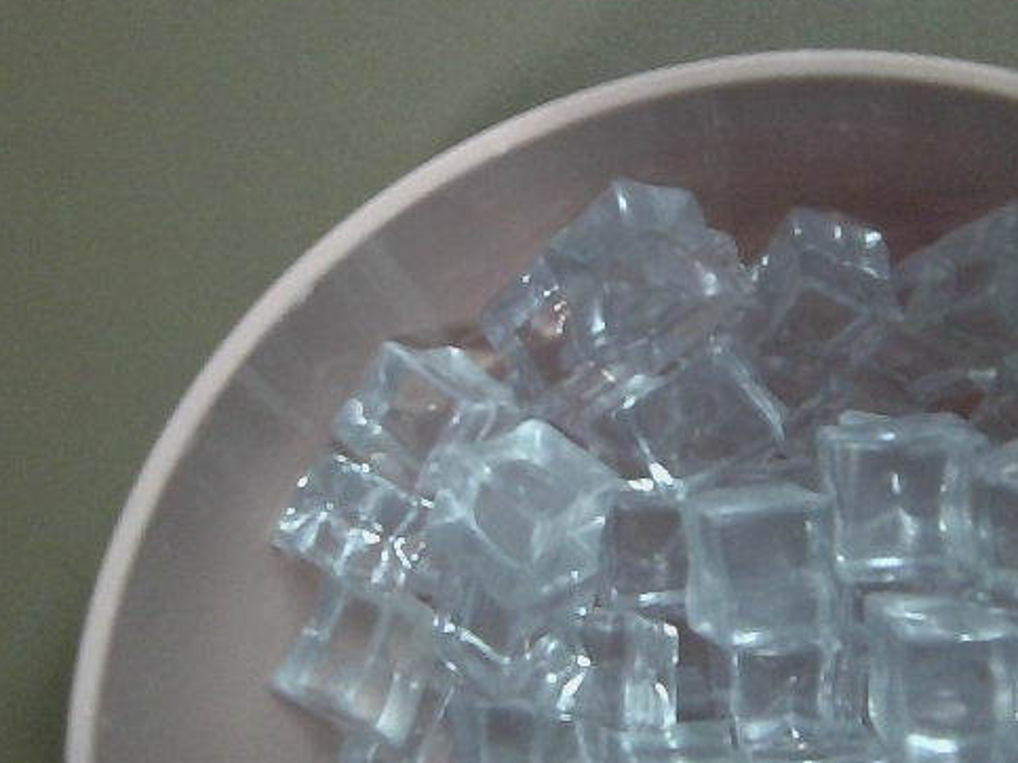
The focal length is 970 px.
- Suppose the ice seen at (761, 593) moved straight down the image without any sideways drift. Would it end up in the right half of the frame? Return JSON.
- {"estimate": "yes"}
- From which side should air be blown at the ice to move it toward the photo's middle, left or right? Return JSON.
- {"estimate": "right"}
